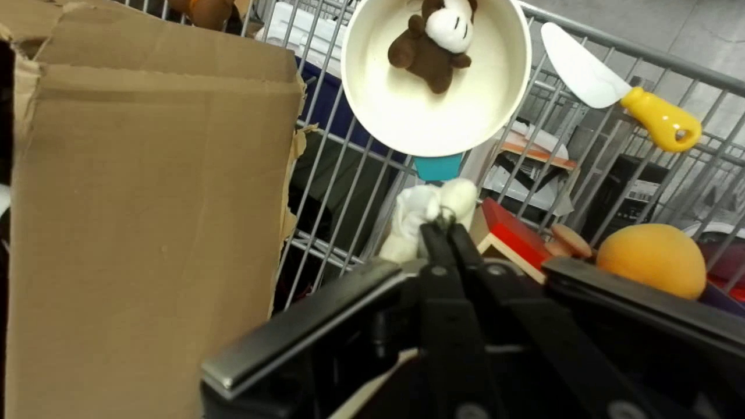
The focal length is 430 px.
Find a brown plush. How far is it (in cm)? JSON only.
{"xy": [417, 56], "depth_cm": 30.8}
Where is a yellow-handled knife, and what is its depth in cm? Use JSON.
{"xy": [596, 85], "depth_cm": 30.9}
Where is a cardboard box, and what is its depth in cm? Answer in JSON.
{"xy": [159, 144], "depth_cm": 25.2}
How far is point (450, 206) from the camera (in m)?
0.177
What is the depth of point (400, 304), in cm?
12.1
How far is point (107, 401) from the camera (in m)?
0.313
